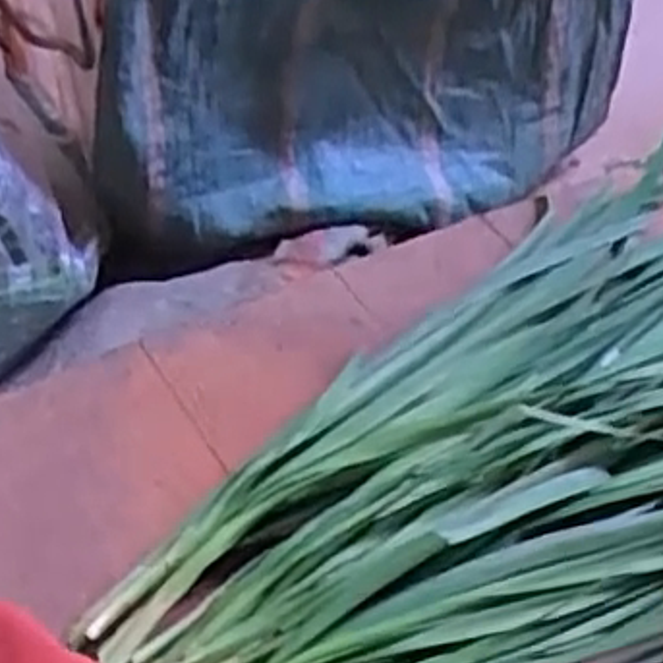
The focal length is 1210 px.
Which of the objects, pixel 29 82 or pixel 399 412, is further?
pixel 29 82

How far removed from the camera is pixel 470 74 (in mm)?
1099

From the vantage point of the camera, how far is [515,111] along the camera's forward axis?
113.7 cm

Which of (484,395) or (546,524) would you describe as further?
(484,395)

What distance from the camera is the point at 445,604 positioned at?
447 mm

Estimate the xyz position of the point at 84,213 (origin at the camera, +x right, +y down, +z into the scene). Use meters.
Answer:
(-0.205, -0.096, 1.007)

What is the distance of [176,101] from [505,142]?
1.100 ft

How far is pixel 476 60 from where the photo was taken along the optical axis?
3.550 ft

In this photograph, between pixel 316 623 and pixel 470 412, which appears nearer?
pixel 316 623

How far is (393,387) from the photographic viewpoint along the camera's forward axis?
534mm

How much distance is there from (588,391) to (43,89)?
2.179ft

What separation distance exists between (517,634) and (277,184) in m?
0.666

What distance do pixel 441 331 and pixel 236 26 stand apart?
43.4 centimetres

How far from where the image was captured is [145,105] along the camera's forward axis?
3.021 feet

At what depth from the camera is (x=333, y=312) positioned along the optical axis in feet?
1.916

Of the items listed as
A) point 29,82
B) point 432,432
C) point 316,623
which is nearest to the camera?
point 316,623

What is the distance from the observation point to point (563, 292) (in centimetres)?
59.7

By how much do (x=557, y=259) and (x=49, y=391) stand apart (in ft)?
0.859

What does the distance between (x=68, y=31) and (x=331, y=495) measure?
1.960 ft

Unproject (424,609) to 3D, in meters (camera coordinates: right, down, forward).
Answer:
(0.035, 0.104, 0.444)

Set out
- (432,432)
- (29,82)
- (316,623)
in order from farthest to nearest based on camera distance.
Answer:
1. (29,82)
2. (432,432)
3. (316,623)

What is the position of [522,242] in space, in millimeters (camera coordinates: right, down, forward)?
(97, -44, 623)

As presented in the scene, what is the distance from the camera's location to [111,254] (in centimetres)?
102.0
